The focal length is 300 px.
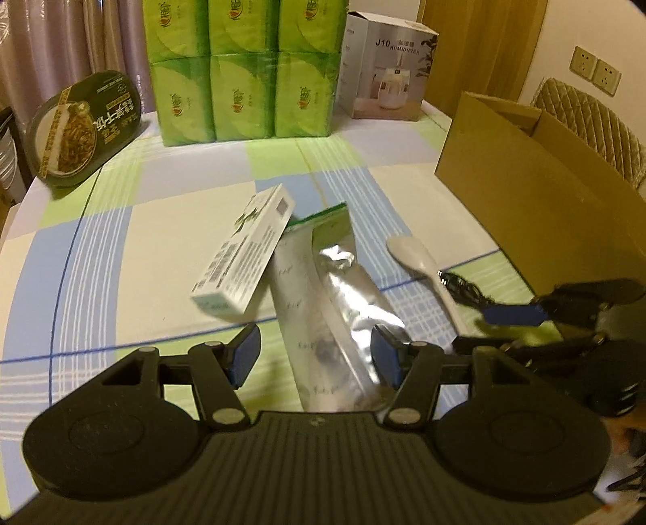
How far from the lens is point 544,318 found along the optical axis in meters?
0.17

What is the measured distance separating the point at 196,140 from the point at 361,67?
0.901 ft

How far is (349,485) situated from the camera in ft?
0.14

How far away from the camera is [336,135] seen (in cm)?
42.5

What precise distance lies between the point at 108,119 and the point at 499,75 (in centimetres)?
95.5

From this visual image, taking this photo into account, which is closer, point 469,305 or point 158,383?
point 158,383

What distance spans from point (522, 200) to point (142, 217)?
401mm

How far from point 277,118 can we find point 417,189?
211 millimetres

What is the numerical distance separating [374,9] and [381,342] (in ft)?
2.75

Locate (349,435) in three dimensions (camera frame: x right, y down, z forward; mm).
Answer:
(7, 37, 55)

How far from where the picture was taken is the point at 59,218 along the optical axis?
264mm

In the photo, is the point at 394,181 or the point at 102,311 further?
the point at 394,181

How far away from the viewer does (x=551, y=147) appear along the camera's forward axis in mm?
357

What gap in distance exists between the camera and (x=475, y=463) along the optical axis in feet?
0.14

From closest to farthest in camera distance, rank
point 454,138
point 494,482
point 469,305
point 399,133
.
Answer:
1. point 494,482
2. point 469,305
3. point 454,138
4. point 399,133

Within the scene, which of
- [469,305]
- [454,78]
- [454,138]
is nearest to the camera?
[469,305]

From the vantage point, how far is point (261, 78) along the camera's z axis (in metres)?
0.33

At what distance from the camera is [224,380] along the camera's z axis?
7.6 cm

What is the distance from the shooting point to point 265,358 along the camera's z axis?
20.7cm

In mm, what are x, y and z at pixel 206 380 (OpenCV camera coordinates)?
(-31, 34, 75)

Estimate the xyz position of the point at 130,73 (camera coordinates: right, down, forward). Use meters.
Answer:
(-0.754, -0.740, 0.866)

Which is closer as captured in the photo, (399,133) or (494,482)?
(494,482)

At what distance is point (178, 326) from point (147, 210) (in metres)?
0.15
